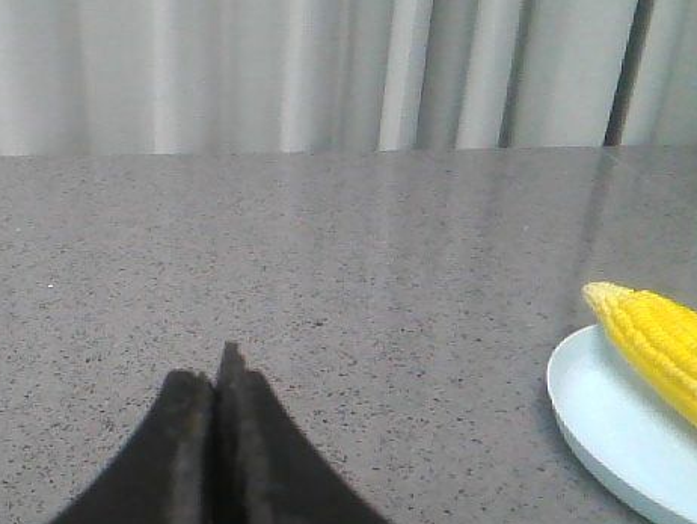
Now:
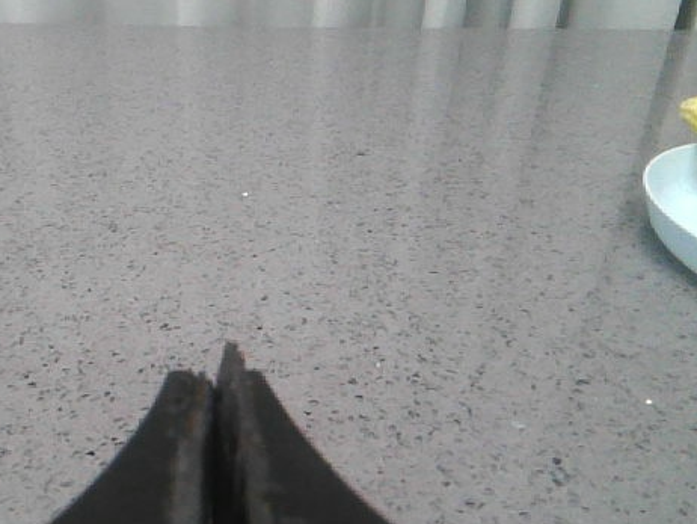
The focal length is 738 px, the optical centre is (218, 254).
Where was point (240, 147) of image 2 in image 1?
[215, 319]
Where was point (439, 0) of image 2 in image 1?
[392, 127]
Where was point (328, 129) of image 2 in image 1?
[291, 292]
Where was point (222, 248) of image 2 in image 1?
hidden
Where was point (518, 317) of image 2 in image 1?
[442, 523]
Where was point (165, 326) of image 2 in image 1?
out of view
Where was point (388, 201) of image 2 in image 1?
[341, 385]
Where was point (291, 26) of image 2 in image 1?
[260, 149]
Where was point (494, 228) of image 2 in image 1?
[428, 417]
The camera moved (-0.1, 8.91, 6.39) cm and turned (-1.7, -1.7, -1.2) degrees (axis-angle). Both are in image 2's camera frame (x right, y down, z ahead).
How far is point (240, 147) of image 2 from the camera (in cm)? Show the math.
Same point in image 1: (215, 319)
Lens distortion: small
Corrected for the turn = (215, 319) rotated by (1.7, 1.7, 1.2) degrees = (236, 297)
Disparity in y = 297 − 147 = 150 px
Pixels from centre = 297 − 254 = 43 px
Depth = (focal length × move down − pixels from centre × move ahead) ÷ disparity = (738 × 8.91 − 43 × 6.39) ÷ 150 = (6575.58 − 274.77) ÷ 150 = 6300.81 ÷ 150 = 42.0 cm
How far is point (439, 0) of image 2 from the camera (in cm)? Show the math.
Same point in image 1: (392, 127)
Lens distortion: small
Corrected for the turn = (392, 127) rotated by (1.7, 1.7, 1.2) degrees = (419, 107)
Disparity in y = 107 − 0 = 107 px
Pixels from centre = 107 − 254 = -147 px
Depth = (focal length × move down − pixels from centre × move ahead) ÷ disparity = (738 × 8.91 − (-147) × 6.39) ÷ 107 = (6575.58 − (-939.33)) ÷ 107 = 7514.91 ÷ 107 = 70.2 cm
